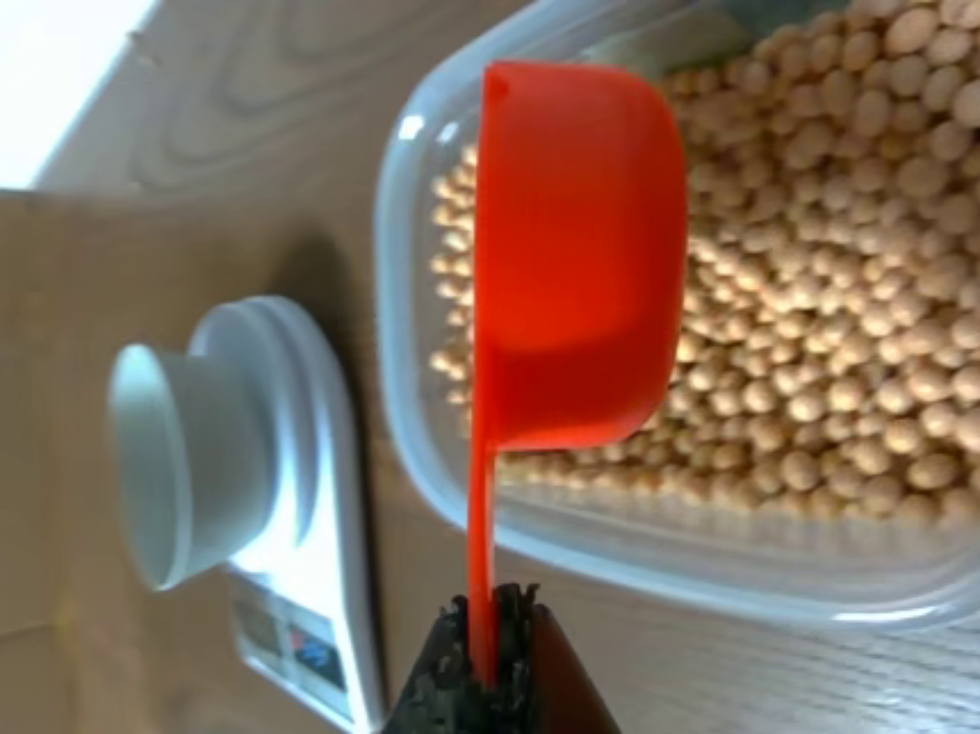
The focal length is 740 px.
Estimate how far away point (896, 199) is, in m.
0.126
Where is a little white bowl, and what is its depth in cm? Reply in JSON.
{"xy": [185, 409], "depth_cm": 32.1}
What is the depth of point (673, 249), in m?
0.100
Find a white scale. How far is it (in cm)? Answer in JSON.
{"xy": [295, 571], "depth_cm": 38.1}
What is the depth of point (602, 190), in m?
0.097
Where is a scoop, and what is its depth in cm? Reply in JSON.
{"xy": [580, 174], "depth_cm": 9.7}
